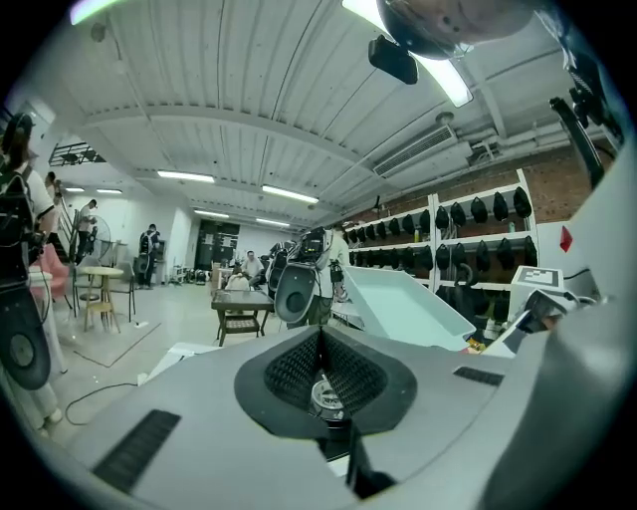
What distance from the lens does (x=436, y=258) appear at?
144.8cm

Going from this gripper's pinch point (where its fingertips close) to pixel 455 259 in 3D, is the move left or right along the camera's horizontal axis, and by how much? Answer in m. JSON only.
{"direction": "right", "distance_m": 1.398}

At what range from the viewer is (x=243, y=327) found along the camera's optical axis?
5.337 ft

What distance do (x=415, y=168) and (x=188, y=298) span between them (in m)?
5.690

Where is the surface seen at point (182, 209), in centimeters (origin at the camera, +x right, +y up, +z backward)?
(-478.6, 149.6, -406.7)

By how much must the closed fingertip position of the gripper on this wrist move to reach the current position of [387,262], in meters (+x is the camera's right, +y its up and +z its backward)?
(1.018, -0.099, -2.034)

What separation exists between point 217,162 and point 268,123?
1825 millimetres

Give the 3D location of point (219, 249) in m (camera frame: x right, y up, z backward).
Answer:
(-3.765, 0.107, -5.044)

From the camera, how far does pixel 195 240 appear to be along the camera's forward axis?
4.816 meters

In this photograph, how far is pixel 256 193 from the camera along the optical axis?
3.822m

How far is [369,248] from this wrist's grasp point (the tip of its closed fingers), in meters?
2.592

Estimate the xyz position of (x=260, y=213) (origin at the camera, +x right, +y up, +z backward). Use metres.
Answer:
(-2.132, 1.396, -5.107)

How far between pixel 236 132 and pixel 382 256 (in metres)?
3.135

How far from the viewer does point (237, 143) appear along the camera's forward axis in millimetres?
2166

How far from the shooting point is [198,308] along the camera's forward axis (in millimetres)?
2688

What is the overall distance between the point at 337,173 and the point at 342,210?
1835 millimetres

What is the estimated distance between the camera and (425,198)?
233.6 cm

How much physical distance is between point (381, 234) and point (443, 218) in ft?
3.208

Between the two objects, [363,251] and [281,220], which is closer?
[363,251]

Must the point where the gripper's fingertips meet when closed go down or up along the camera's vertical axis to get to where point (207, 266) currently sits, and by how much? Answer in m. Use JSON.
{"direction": "down", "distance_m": 0.481}

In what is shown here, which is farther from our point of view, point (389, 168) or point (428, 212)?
point (389, 168)

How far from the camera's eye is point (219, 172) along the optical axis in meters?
3.061

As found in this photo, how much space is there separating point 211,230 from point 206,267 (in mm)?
1413

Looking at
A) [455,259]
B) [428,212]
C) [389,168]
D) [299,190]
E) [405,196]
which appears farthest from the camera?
[299,190]

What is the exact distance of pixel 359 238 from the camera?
280.4cm

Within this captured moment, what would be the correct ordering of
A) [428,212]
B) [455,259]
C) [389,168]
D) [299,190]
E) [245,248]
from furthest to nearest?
[245,248] > [299,190] > [389,168] > [428,212] > [455,259]

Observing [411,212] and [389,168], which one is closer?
[411,212]
